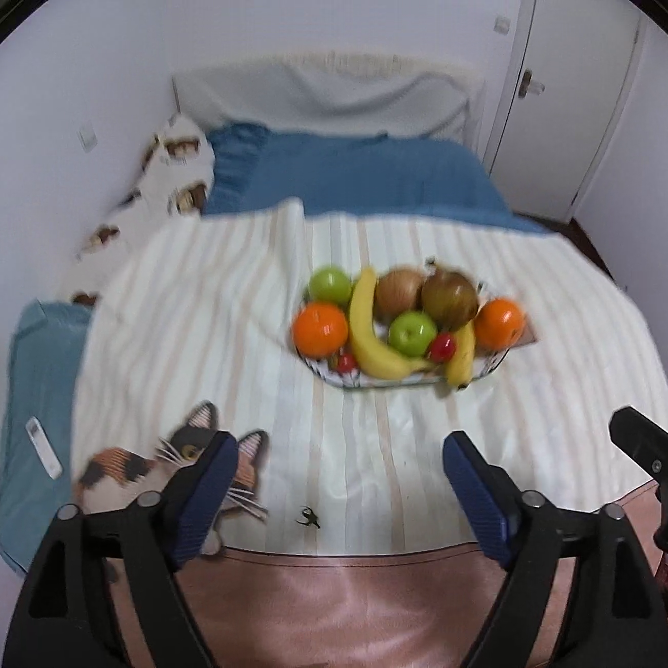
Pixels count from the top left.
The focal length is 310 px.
### gripper aperture needed for the glossy green apple at x=412, y=332?
The real-world width of the glossy green apple at x=412, y=332 is close to 1.8 inches.

### From where this photo was taken, how far away is the glossy green apple at x=412, y=332?
The range from the camera to the glossy green apple at x=412, y=332 is 12.8 inches.

### Give me the width of the orange at x=320, y=326, please.
The width of the orange at x=320, y=326 is 2.5 inches.

### Estimate the camera's range to the orange at x=320, y=326.
Measured from the camera, the orange at x=320, y=326 is 13.2 inches away.

### Let me know the depth of the striped cloth.
In this image, the depth of the striped cloth is roughly 14.1 inches.

